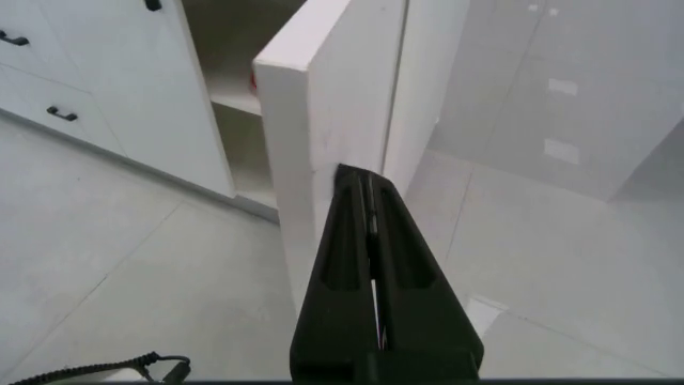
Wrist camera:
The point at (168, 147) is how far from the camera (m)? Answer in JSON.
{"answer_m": 0.876}
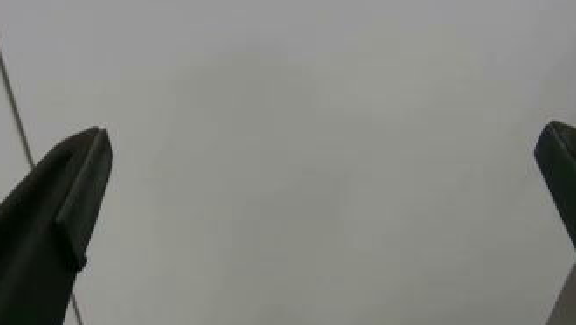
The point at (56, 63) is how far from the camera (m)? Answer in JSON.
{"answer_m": 0.254}
